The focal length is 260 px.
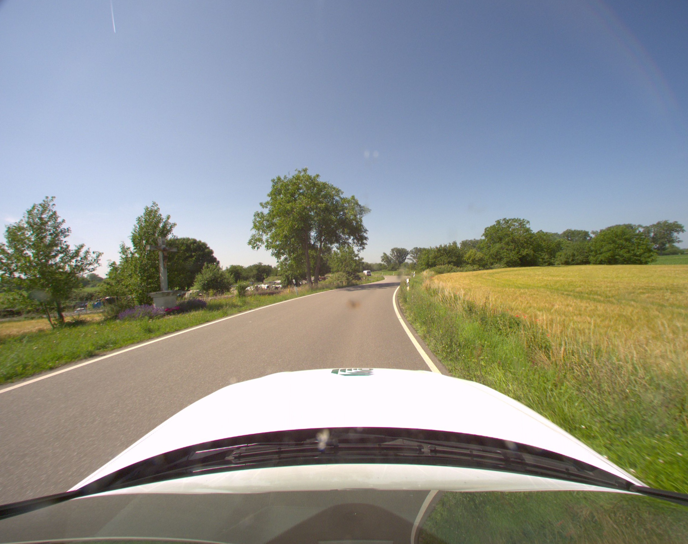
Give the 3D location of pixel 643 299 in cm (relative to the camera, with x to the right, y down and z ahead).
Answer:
(1481, 144, 1296)

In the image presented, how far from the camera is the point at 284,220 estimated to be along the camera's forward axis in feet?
75.7

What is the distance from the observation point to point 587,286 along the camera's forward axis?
1924 centimetres

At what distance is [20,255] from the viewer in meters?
10.0

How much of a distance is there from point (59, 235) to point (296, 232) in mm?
17298

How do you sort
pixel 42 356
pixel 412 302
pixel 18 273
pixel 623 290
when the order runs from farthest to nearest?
pixel 623 290 → pixel 18 273 → pixel 412 302 → pixel 42 356

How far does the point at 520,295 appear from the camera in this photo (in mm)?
14743

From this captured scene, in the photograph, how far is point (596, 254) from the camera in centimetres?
6573

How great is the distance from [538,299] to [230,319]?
14.0 m

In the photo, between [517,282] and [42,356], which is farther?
[517,282]

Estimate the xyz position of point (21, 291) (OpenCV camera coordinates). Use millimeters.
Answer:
(-13859, 870, 10894)

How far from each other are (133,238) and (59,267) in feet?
9.76

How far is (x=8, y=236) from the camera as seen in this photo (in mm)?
10636

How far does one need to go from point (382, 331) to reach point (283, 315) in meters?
4.11

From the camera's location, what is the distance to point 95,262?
42.6 ft

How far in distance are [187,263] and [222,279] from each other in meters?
29.2

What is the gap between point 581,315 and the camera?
8.73m

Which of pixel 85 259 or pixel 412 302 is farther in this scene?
pixel 85 259

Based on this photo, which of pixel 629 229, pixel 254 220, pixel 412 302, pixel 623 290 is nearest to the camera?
pixel 412 302

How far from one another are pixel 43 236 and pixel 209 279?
2908 cm

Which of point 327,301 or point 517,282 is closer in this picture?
point 327,301

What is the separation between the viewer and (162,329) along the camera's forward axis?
21.1 feet

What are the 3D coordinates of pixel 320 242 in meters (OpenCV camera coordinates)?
(-3.05, -2.95, 27.79)
